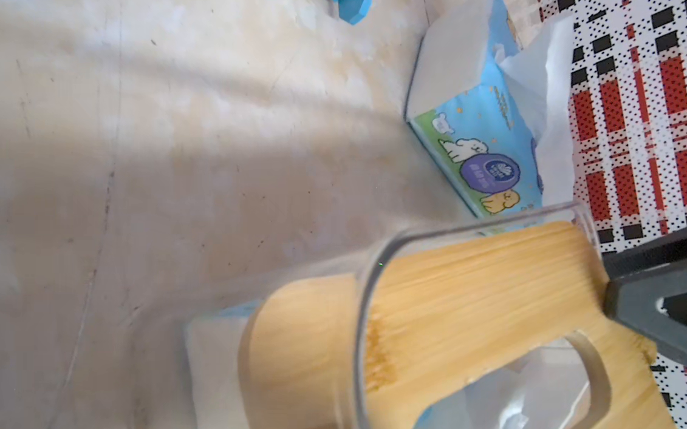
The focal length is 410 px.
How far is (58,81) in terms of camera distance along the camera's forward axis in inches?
5.26

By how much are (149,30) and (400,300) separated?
0.139 metres

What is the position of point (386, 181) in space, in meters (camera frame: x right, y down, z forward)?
(0.026, -0.018, 0.270)

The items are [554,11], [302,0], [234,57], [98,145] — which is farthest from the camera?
[554,11]

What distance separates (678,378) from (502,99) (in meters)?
0.539

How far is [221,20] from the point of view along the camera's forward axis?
19.2 centimetres

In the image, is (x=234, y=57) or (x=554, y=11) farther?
(x=554, y=11)

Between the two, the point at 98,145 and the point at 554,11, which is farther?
the point at 554,11

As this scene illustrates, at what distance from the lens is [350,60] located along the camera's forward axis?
0.864 ft

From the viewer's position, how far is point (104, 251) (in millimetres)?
132

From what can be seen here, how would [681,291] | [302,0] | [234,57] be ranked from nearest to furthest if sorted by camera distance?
[681,291] → [234,57] → [302,0]

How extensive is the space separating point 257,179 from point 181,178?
38mm

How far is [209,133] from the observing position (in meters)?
0.175

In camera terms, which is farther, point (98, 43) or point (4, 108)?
point (98, 43)

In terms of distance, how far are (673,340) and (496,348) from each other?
8.9 cm

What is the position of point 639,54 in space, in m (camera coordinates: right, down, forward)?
(0.403, -0.201, 0.624)

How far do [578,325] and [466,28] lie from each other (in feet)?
0.709

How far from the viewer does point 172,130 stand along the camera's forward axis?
0.529 ft

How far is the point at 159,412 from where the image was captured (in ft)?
0.440

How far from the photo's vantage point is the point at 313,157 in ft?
0.724

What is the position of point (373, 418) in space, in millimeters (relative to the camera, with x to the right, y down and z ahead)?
(7, 43, 89)

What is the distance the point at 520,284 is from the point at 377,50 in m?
0.199

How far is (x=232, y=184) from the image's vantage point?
0.178 metres
